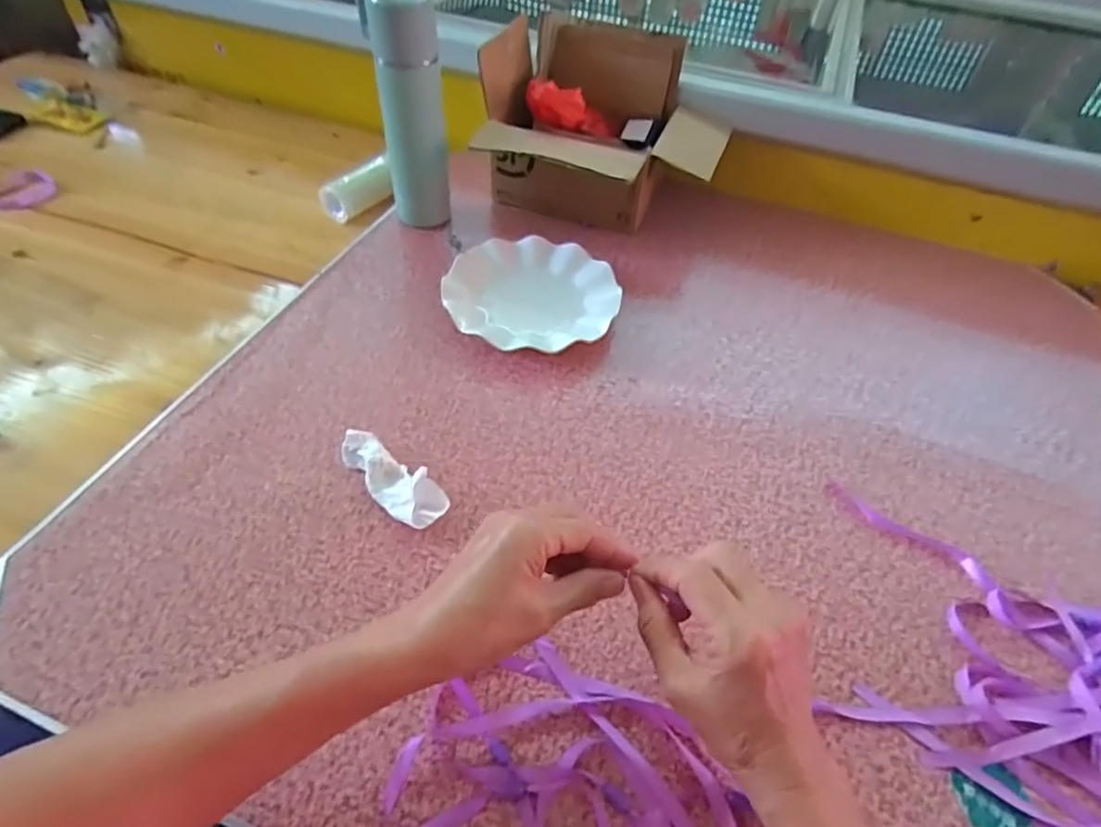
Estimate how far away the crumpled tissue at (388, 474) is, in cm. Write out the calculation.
Endpoints: (346, 430), (439, 519)
Actual size ≈ 10.3 cm
Apparent size = √((439 − 346)² + (519 − 430)²) = 129 px
Focal length ≈ 600 px
Distance from the camera = focal length × actual size ÷ apparent size = 600 × 10.3 ÷ 129 = 47.9 cm
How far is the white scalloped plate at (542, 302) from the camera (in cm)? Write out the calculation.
Endpoints: (440, 289), (621, 298)
Actual size ≈ 19.5 cm
Apparent size = √((621 − 440)² + (298 − 289)²) = 181 px
Distance from the camera = focal length × actual size ÷ apparent size = 600 × 19.5 ÷ 181 = 64.6 cm
